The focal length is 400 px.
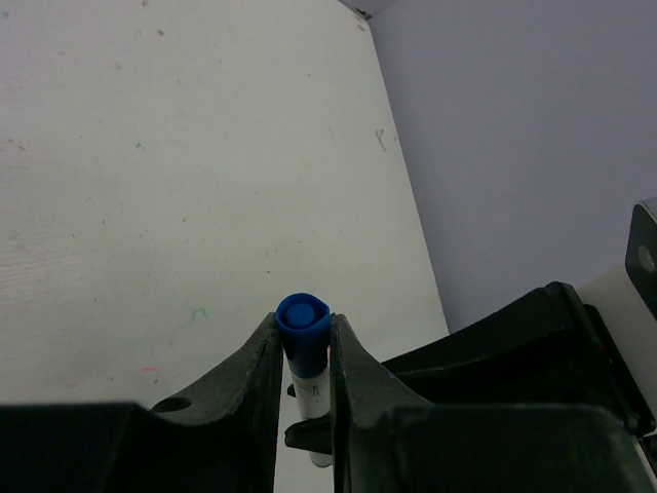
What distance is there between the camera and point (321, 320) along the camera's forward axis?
4.91 inches

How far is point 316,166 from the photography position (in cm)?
54.0

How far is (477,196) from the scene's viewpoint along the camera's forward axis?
79.2cm

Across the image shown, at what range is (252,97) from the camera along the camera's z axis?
0.462 m

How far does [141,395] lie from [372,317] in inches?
13.59

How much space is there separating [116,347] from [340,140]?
1.439 feet

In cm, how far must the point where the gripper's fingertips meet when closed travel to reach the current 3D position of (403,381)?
5.6

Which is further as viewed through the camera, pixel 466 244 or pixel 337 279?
pixel 466 244

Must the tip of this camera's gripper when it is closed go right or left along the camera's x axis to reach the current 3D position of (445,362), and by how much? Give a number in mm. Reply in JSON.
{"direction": "right", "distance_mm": 55}

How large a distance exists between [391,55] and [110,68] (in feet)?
2.198

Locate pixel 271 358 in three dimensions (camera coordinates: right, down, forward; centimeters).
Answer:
(-1.6, 2.7, 9.8)

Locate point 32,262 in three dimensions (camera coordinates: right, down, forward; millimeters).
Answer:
(-190, 8, 249)

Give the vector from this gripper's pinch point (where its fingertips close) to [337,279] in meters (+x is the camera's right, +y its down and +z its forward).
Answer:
(0.011, 0.015, 0.373)

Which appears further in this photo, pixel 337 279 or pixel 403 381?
pixel 337 279

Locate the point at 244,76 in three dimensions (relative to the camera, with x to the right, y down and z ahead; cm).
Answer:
(-10.4, -20.0, 45.9)

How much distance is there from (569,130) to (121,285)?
73.7 centimetres

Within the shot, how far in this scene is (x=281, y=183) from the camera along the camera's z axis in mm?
472

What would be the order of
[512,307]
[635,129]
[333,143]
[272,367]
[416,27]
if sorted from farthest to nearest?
[416,27] > [635,129] > [333,143] > [512,307] > [272,367]

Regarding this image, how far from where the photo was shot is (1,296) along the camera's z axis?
0.233 metres

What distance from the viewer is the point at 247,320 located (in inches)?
15.11

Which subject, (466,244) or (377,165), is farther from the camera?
(466,244)

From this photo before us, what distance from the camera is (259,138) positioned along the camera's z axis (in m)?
0.456

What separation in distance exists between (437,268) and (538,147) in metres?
0.301

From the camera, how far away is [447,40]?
791 millimetres

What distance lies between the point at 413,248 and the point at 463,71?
364 millimetres

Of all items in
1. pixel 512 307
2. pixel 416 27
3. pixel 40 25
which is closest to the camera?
pixel 512 307

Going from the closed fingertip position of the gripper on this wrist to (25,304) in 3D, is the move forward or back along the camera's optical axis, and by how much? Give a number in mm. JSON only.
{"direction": "forward", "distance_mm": 93}
